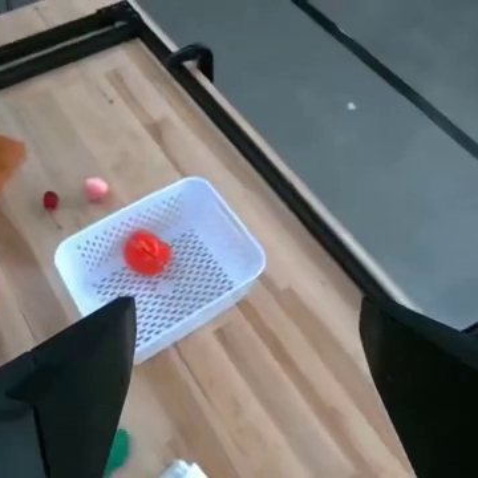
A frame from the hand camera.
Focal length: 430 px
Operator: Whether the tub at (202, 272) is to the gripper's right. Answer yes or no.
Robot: no
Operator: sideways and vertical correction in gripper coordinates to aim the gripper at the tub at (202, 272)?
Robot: left 2.4cm; down 17.4cm
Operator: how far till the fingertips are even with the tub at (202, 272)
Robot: 40.0cm
